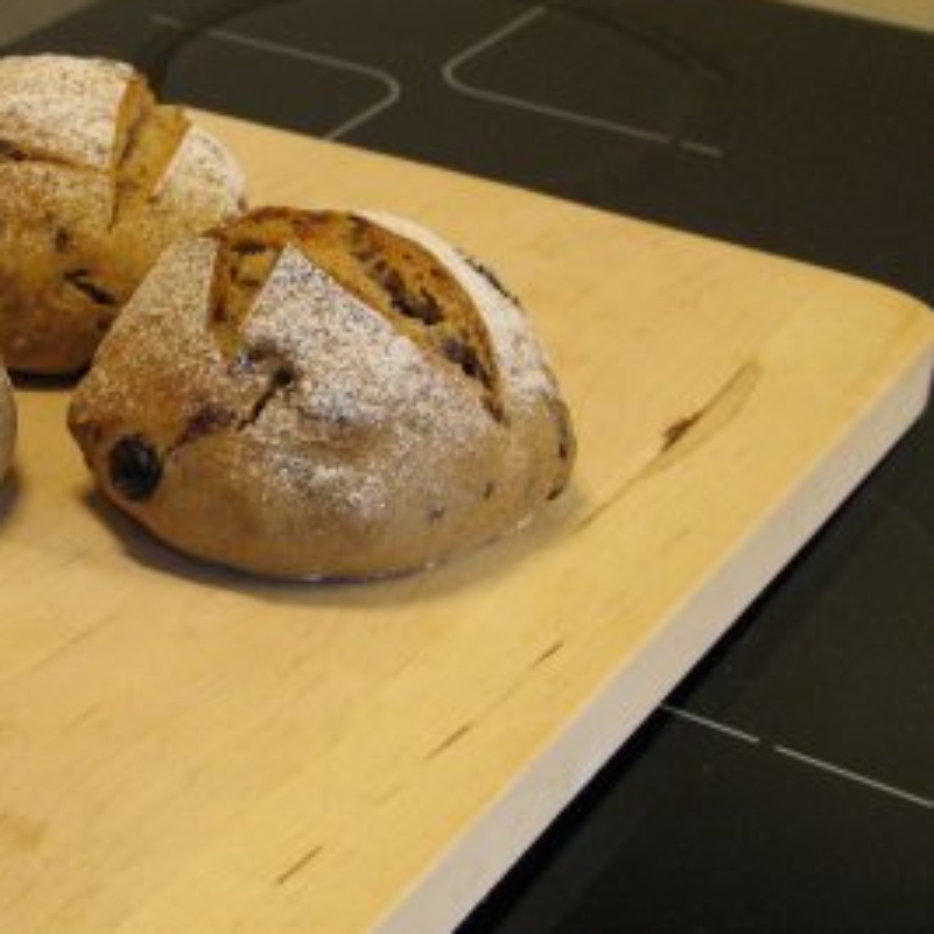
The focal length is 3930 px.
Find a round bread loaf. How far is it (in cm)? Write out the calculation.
Pixel: (323, 400)
Edge pixels: (78, 386), (568, 414)
Size in the image = √((568 - 78)² + (414 - 386)²) = 491 px
Physical size ≈ 12.5 cm
Distance = focal length · physical size / size in the image = 3930 · 12.5 / 491 = 100.1 cm
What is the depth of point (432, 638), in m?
0.986
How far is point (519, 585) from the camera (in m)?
1.004
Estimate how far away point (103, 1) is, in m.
1.388
